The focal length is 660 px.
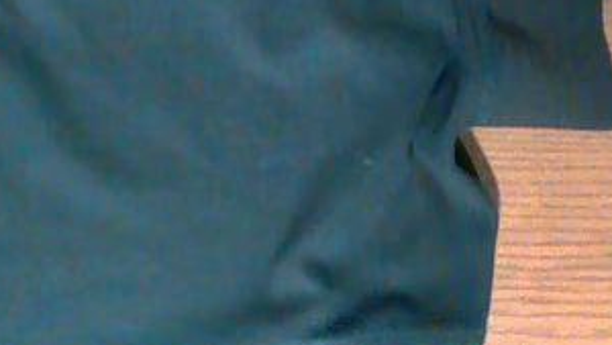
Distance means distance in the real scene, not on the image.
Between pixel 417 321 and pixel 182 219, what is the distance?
10.7 centimetres

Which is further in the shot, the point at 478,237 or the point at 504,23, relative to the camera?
the point at 478,237

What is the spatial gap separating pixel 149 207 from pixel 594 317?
0.20 metres

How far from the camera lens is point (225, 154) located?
275 mm

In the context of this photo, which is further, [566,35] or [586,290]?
[586,290]

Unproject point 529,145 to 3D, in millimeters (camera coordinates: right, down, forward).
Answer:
(94, -11, 275)

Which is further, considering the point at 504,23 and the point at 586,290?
the point at 586,290

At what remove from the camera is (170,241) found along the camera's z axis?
0.916 feet

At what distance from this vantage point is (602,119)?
0.27 metres

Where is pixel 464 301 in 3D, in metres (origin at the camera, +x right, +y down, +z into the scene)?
(0.067, 0.055, 0.279)

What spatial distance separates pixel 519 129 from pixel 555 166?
0.02 meters

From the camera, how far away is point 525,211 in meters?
0.28

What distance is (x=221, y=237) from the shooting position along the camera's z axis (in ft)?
0.92

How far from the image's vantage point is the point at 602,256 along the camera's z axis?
282 mm

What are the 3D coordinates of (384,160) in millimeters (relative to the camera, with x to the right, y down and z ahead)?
(33, -5, 275)

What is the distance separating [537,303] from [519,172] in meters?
0.06

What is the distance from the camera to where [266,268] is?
281 millimetres

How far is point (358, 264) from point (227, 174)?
66mm

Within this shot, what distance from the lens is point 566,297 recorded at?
284 mm

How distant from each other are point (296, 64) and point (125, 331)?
13.4cm

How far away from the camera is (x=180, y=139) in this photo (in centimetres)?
27.4
